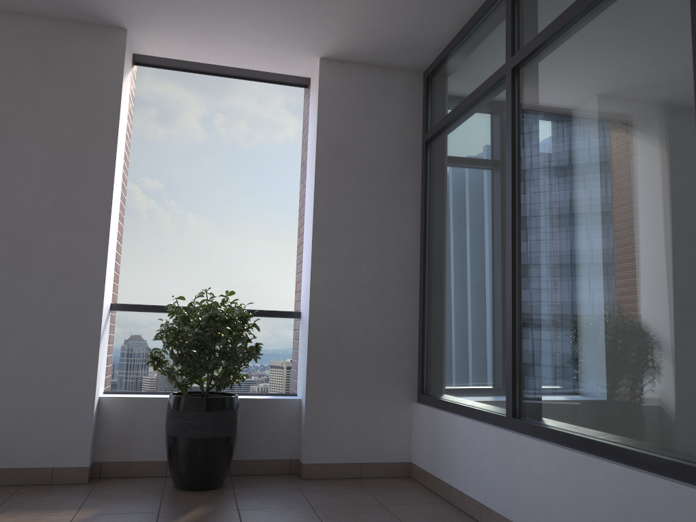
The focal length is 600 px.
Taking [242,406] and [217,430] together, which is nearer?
[217,430]

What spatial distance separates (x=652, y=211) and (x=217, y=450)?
8.72ft

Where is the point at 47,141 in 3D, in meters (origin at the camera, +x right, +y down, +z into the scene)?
(-1.89, -0.75, 3.79)

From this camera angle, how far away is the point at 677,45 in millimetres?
2072

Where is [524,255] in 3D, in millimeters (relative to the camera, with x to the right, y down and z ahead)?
(867, -25, 2964)

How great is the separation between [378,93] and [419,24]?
0.68 m

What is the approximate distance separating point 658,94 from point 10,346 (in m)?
3.62

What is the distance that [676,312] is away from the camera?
1997 mm

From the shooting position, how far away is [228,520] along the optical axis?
3.00m

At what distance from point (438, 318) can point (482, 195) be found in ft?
3.07

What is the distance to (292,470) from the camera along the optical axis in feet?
13.3

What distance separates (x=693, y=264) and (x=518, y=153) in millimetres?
1295

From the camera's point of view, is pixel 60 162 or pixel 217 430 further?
pixel 60 162

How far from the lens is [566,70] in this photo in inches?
107

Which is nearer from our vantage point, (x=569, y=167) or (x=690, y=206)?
(x=690, y=206)

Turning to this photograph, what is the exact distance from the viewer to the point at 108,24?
155 inches

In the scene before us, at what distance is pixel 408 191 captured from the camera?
4.35 m

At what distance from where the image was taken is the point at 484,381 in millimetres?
3285

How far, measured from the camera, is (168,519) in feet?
9.76

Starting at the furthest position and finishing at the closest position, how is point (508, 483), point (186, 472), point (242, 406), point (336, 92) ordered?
1. point (336, 92)
2. point (242, 406)
3. point (186, 472)
4. point (508, 483)

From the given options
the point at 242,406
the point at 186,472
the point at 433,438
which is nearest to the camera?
the point at 186,472

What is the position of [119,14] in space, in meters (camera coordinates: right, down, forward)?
(-1.45, -1.56, 3.81)

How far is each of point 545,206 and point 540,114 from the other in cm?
46
